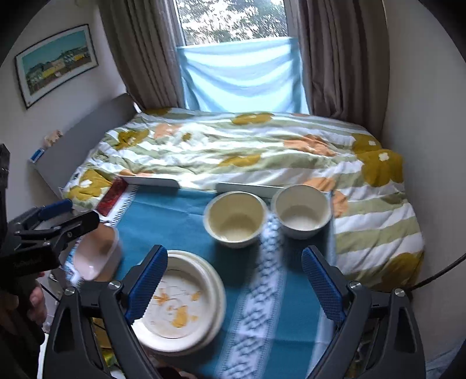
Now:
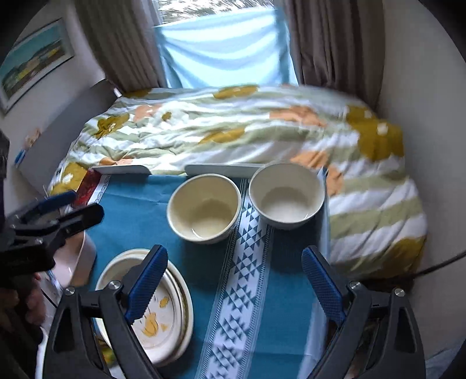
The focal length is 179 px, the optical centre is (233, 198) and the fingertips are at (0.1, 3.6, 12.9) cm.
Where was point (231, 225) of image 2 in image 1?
[257, 233]
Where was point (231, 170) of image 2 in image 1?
[256, 190]
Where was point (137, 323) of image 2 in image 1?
[165, 316]
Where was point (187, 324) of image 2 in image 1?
[217, 315]
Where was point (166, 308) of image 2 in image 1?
[198, 301]
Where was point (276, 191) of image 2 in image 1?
[293, 208]
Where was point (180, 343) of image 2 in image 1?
[208, 333]
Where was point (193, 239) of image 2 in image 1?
[226, 243]
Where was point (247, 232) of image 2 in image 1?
[268, 240]
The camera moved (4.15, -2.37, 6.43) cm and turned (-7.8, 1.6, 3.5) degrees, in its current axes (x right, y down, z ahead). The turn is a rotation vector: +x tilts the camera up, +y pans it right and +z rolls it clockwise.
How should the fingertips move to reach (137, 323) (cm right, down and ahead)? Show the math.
Same point in image 1: (165, 316)
Lens distortion: too large to triangulate
Depth ≈ 20.3 cm
Right of the camera ≈ -15.3 cm
Down from the camera ≈ 20.0 cm
Offset = (right, down, depth) - fingertips = (-15.3, 20.0, 20.3) - (0.1, 3.6, 12.9) = (-15.4, 16.4, 7.4) cm
Between the fingers? no
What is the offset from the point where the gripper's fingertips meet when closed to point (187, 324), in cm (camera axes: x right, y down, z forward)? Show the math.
Same point in image 1: (217, 315)
Lens distortion: too large to triangulate
Depth ≈ 18.5 cm
Right of the camera ≈ -6.0 cm
Down from the camera ≈ 16.4 cm
Offset = (right, down, depth) - fingertips = (-6.0, 16.4, 18.5) - (0.1, 3.6, 12.9) = (-6.1, 12.8, 5.6) cm
Between the fingers? no
